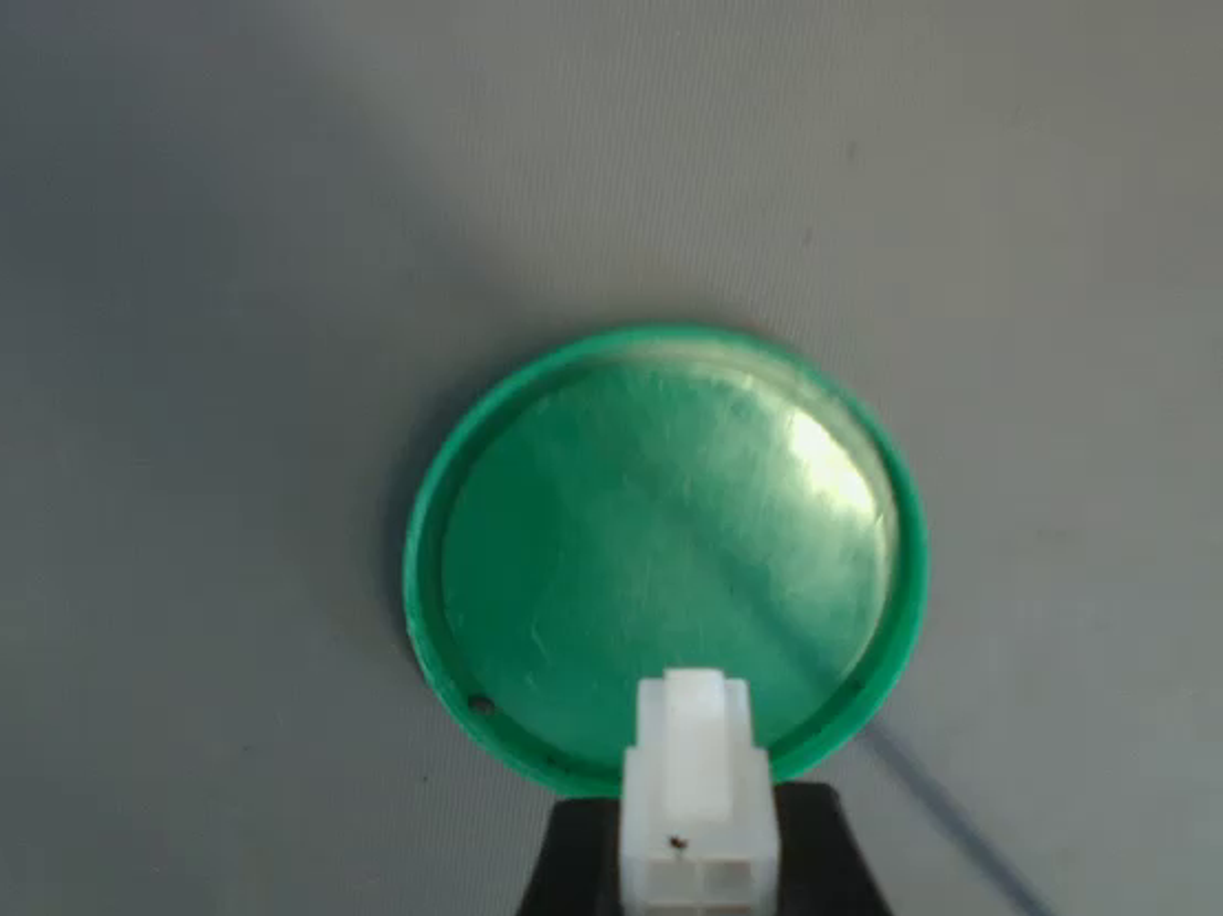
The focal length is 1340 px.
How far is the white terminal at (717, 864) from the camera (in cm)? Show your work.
Real size ~ 1.1 cm
Edges: (621, 864), (778, 864)
Size in pixels = 778 - 621 = 157 px
Depth = focal length * real size / size in pixels = 1340 * 1.1 / 157 = 9.4 cm
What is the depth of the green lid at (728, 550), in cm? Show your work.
Real size ~ 8.5 cm
Edges: (405, 580), (923, 533)
Size in pixels = sqrt((923 - 405)**2 + (580 - 533)**2) = 520 px
Depth = focal length * real size / size in pixels = 1340 * 8.5 / 520 = 21.9 cm
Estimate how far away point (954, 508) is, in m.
0.227
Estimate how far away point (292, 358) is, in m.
0.205
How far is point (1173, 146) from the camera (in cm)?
21.2
